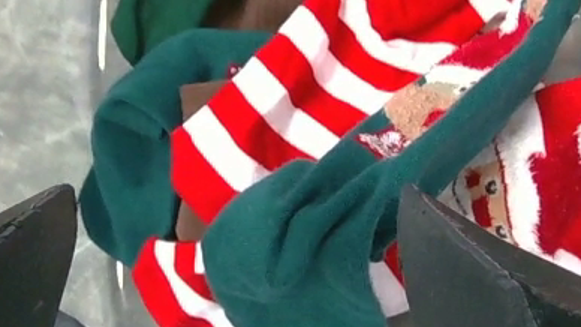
(1) If a finger tracing straight across the picture must touch the teal sock at (363, 222) before the red-and-white striped sock at (273, 125), does it start from the left or right?
Solution: Right
(2) Filling the blank in 'the teal sock at (363, 222) is to the ___ of the red-and-white striped sock at (273, 125)', which word makes it true, left or right?
Solution: Right
